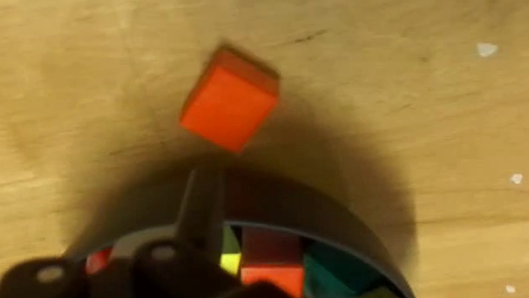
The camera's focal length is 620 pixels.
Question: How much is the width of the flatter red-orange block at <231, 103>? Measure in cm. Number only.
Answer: 3.0

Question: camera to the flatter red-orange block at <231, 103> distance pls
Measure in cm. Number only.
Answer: 24.4

